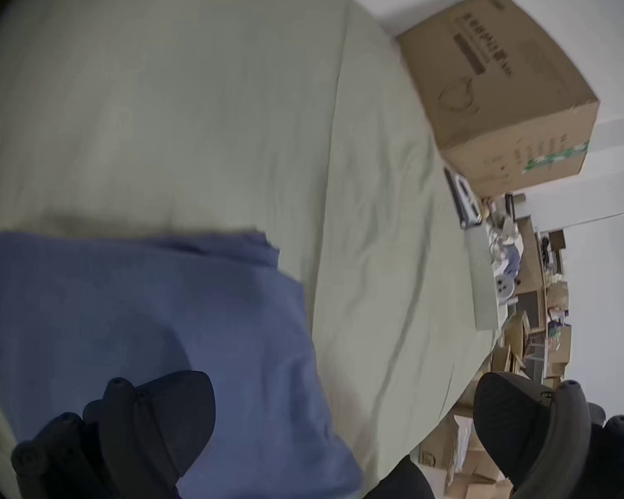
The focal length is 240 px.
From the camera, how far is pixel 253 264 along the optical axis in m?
0.165

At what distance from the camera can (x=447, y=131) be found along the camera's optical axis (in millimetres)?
524

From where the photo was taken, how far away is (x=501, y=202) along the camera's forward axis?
3.270 feet

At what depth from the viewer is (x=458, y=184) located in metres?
0.557

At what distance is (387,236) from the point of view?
0.930ft

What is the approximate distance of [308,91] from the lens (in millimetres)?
246

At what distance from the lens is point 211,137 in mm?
164

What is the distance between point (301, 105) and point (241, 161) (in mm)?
112

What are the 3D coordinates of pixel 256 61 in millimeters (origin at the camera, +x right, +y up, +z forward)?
(-68, 205, 203)

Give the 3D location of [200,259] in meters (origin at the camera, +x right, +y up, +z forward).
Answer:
(-0.071, -0.006, 0.141)

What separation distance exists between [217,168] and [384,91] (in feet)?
1.308

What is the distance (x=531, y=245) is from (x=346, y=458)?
5.389ft

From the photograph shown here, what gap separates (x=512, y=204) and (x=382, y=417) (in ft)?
4.974

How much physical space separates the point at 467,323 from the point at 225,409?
519 millimetres

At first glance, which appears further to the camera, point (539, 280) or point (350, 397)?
point (539, 280)

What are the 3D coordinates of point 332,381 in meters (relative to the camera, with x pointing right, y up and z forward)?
(0.016, -0.118, 0.189)

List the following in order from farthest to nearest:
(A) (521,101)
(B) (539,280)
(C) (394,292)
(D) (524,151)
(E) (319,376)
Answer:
(B) (539,280) > (D) (524,151) > (A) (521,101) > (C) (394,292) > (E) (319,376)

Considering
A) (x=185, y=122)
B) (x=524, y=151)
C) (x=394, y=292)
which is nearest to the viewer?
(x=185, y=122)

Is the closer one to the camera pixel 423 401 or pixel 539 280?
pixel 423 401

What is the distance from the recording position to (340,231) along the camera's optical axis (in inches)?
9.16

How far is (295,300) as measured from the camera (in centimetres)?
17.9

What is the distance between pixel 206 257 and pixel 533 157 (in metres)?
0.869

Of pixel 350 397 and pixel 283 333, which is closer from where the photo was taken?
pixel 283 333
